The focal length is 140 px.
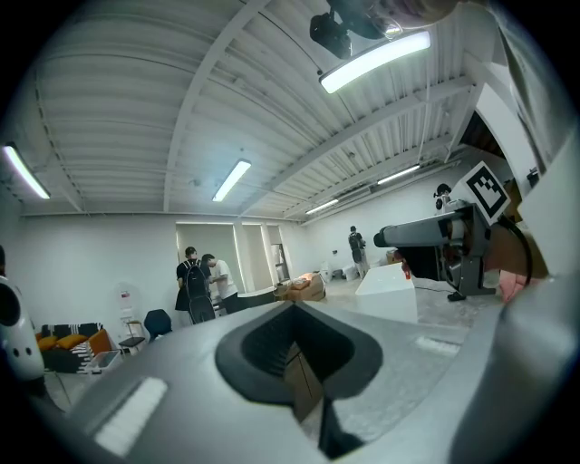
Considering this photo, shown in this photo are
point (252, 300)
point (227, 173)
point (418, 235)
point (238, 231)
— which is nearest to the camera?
point (418, 235)

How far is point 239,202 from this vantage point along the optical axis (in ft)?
10.800

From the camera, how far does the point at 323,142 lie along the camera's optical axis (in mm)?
1863

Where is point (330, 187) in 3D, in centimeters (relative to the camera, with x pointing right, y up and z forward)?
(105.8, 124.7, 353.0)

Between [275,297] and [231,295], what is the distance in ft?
3.963

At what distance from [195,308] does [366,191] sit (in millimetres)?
4723

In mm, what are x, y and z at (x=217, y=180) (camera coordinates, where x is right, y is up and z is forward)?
(-1339, 938, 2186)

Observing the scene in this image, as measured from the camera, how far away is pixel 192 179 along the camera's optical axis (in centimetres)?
152.9

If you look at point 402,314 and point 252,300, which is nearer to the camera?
point 402,314

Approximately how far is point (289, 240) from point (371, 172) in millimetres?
3376

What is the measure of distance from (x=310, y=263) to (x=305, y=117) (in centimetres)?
484.6

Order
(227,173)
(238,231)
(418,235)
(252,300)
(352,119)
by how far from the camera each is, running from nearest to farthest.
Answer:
1. (418,235)
2. (352,119)
3. (227,173)
4. (252,300)
5. (238,231)

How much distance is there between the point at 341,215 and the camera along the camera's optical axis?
4.669 meters

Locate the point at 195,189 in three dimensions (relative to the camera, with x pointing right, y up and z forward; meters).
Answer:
(-1.830, 0.819, 2.214)

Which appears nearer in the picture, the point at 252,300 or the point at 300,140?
the point at 300,140

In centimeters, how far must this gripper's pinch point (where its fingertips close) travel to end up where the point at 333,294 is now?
356.5

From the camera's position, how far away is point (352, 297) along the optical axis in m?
2.666

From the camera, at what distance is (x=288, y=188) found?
316.1cm

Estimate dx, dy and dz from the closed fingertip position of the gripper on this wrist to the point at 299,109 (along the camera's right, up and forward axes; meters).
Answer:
(0.084, 1.471, 1.130)

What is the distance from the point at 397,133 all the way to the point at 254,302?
14.328 ft

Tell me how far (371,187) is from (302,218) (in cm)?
268.7

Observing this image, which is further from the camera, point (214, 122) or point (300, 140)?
point (300, 140)

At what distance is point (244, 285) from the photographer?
3.372 meters

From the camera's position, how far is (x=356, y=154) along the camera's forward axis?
90.23 inches

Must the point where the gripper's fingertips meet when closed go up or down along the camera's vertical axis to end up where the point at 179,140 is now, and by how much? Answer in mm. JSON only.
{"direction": "up", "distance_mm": 1072}

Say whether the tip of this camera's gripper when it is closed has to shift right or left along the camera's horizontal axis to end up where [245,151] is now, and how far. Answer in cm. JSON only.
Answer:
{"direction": "left", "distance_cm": 67.1}

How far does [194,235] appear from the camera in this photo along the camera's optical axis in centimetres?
281.9
